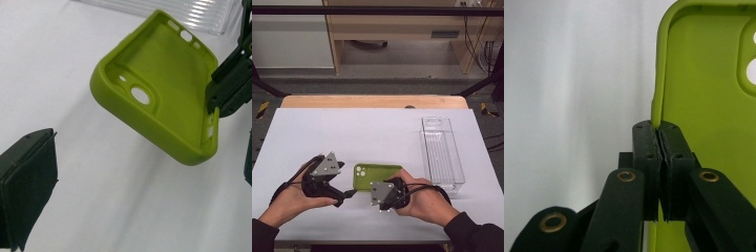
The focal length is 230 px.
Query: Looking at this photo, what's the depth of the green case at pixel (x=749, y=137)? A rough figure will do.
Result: Around 4 inches.
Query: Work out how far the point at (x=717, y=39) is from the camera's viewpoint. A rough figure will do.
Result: Somewhere near 3 inches.
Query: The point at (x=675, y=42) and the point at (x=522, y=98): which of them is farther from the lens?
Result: The point at (x=522, y=98) is the more distant one.
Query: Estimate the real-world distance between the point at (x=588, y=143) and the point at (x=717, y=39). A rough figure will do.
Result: It comes to 4 inches.
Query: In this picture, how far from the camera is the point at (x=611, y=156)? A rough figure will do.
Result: 7 inches from the camera.
